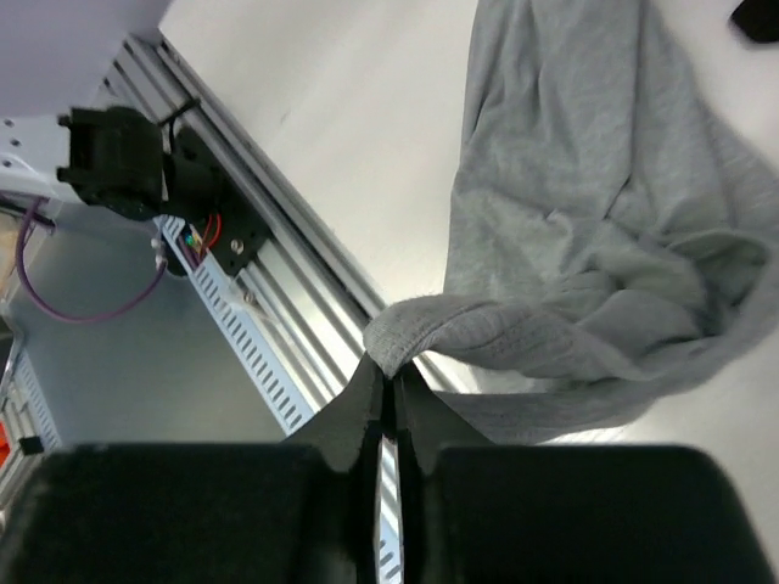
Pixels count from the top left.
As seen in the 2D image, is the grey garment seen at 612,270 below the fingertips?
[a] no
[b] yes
a
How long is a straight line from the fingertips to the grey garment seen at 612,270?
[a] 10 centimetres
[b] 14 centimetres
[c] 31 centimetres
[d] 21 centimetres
d
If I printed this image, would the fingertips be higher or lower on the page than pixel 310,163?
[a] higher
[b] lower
b
